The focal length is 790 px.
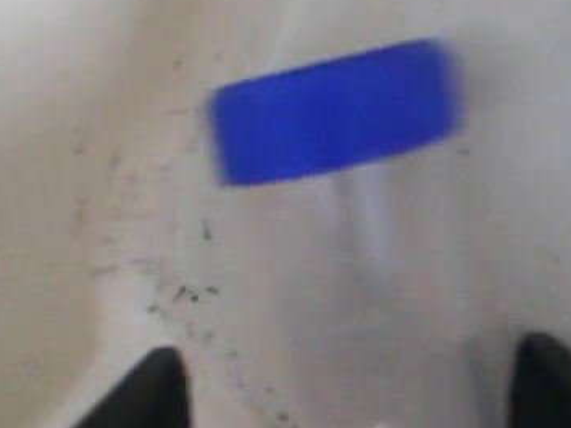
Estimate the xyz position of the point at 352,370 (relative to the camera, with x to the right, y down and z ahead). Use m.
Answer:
(0.011, 0.026, 0.131)

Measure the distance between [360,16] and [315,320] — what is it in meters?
0.050

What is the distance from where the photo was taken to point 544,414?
0.316ft

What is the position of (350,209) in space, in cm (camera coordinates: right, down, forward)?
(1.0, -0.1, 12.4)

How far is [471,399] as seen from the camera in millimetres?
124

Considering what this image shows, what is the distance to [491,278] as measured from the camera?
11.9cm

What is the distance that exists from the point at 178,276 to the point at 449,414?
0.052 metres

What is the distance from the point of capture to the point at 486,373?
0.406 feet

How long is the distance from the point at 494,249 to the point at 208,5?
0.197ft

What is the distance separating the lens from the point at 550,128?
0.109m

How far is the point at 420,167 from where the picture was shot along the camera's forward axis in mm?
119

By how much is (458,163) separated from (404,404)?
4.0 centimetres

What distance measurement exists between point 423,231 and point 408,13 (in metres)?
0.033

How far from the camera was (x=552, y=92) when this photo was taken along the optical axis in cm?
10.8

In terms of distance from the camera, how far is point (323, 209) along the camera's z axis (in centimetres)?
12.6

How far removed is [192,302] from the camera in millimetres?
143

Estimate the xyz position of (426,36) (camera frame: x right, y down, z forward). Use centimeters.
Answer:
(2.1, -2.6, 11.6)

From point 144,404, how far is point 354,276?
4.1 cm
